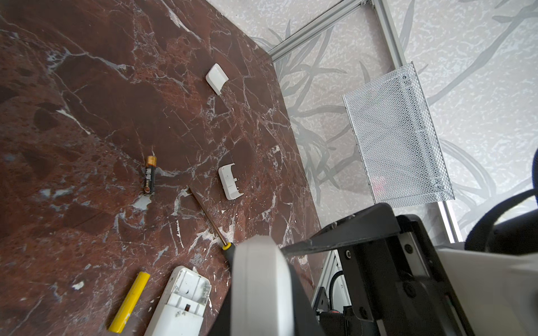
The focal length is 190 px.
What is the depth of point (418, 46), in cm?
55.6
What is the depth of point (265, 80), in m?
0.599
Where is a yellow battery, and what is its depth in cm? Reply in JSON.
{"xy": [133, 295], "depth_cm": 17.0}
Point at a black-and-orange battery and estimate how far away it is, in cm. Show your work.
Position in the image: (152, 159)
Edges: (148, 194), (151, 155)
Apparent span = sqrt((151 - 148)^2 + (194 - 155)^2) = 39 px
Actual span ≈ 4.1 cm
Distance from the camera = focal length * actual span / apparent span = 190 * 4.1 / 39 = 20.0 cm
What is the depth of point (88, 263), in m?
0.157
